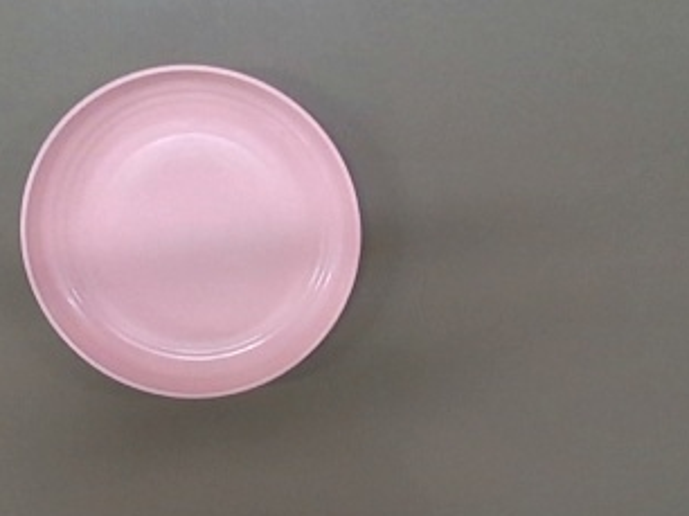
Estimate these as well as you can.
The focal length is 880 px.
Depth to the pink plate at (192, 230), please.
Answer: 52.6 centimetres
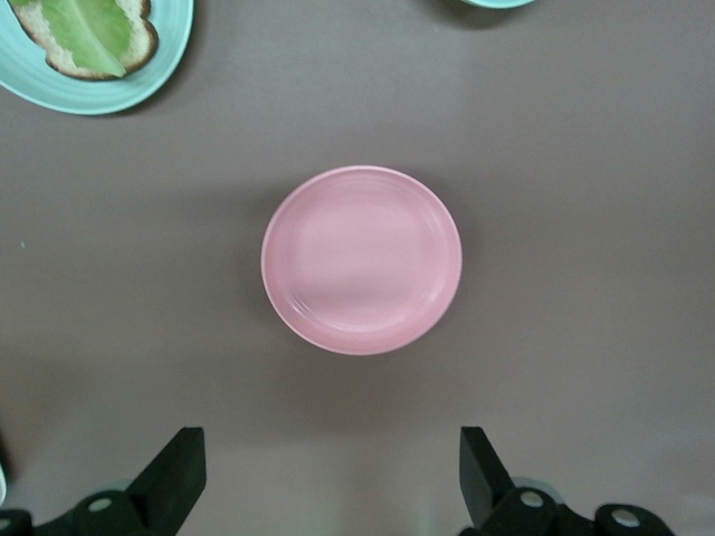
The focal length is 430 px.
Depth to the pink plate at (363, 260), please.
Answer: 44.9 centimetres
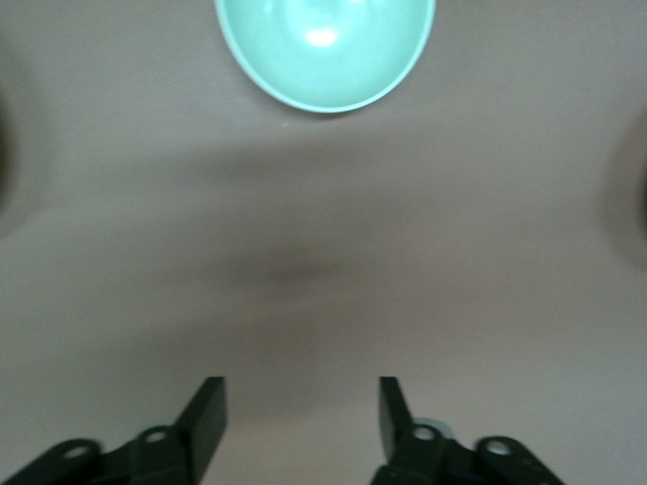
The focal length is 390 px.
Depth to the green bowl at (327, 50), please.
Answer: 28.9 centimetres
